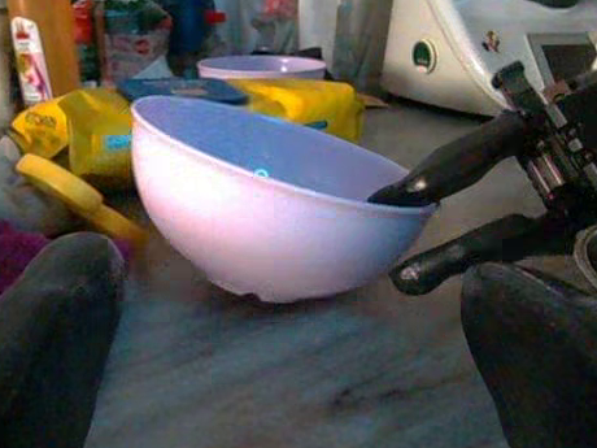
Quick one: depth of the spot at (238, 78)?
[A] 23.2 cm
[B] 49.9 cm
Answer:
B
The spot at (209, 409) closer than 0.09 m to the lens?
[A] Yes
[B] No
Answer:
B
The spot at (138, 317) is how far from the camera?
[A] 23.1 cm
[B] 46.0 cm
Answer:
A
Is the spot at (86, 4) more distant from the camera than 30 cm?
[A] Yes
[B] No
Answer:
A
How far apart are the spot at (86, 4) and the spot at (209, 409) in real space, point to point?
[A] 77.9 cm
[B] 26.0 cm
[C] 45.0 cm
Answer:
C
